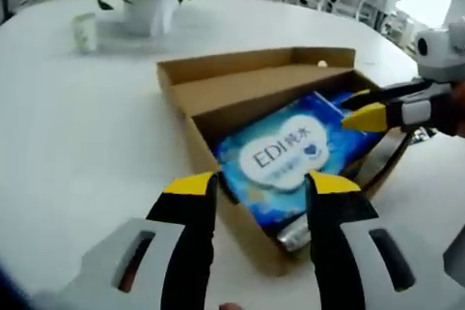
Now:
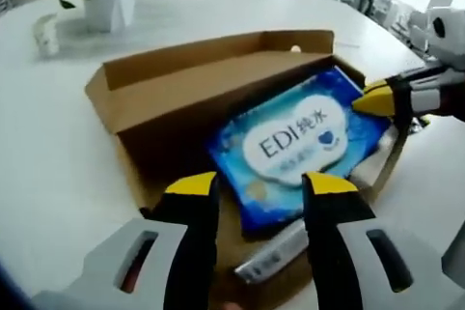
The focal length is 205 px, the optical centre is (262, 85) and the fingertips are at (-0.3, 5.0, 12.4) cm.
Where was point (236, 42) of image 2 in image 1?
[272, 54]
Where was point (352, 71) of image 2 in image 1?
[370, 83]
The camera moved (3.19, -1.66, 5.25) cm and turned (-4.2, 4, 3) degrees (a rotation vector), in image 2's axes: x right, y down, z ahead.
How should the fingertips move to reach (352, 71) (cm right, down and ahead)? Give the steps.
Match in image 1: (370, 83)
Lens distortion: too large to triangulate
Estimated depth ≈ 27.6 cm
Right of the camera ≈ 13.0 cm
Down from the camera ≈ -1.9 cm
From the fingertips = (right, down, depth) − fingertips = (13.0, -1.9, 27.6) − (-0.3, 5.0, 12.4) = (13.3, -6.9, 15.2) cm
Would the fingertips close on that exact spot? no
